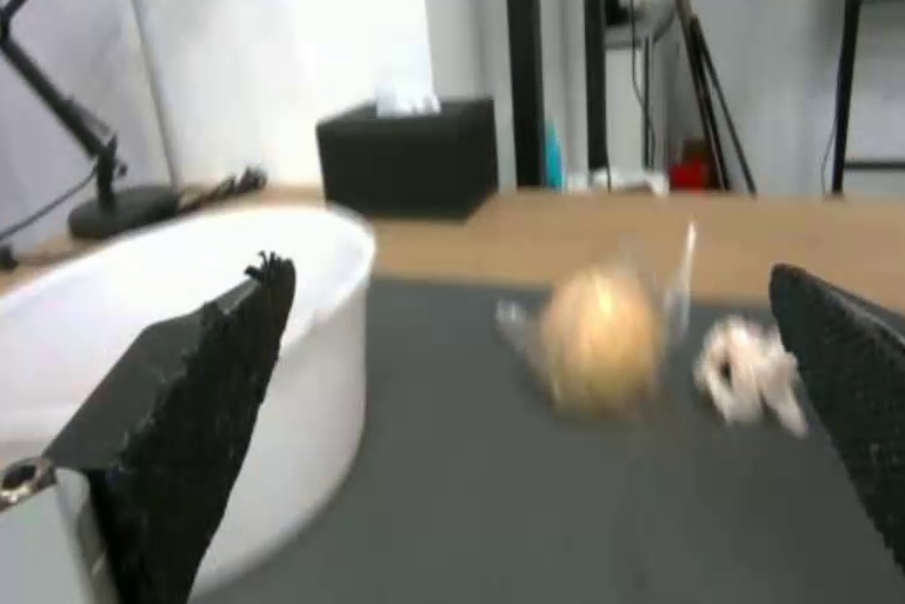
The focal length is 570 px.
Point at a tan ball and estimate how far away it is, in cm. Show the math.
Pixel: (601, 322)
Edge pixels: (545, 346), (663, 335)
Span in the image = √((663 − 545)² + (346 − 335)²) = 119 px
Real span ≈ 7.5 cm
Depth = focal length × real span / span in the image = 570 × 7.5 / 119 = 35.9 cm
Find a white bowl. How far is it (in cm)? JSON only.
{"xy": [10, 374], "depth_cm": 31.9}
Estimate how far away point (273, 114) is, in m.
0.896
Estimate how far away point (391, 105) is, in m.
0.738
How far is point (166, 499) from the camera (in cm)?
7.7
